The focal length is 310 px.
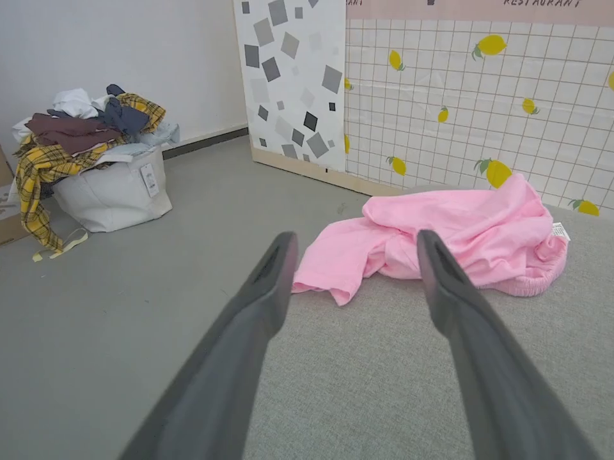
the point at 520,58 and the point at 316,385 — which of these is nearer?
the point at 316,385

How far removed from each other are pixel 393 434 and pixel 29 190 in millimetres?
1187

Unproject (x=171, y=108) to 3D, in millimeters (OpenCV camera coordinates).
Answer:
(-699, -630, 1665)

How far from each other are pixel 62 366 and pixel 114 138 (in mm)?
674

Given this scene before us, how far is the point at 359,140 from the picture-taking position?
3.825 feet

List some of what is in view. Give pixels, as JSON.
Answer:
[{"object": "garment", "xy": [448, 236]}]

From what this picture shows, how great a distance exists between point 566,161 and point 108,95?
4.682ft

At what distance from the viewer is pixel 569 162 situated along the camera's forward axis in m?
0.766

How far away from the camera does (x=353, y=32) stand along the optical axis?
0.985 m

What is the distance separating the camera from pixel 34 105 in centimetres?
126.8

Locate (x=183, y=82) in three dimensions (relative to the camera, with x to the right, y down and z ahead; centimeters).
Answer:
(-63.6, -76.7, 165.5)

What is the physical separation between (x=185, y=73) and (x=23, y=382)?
1466mm

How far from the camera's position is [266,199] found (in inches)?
52.54

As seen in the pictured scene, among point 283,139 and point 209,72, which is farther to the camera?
point 209,72

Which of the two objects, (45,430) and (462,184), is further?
(462,184)

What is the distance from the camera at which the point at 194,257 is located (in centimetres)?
104.4

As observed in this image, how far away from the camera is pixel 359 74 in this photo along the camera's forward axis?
1.042 metres

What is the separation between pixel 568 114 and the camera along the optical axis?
71.9 centimetres
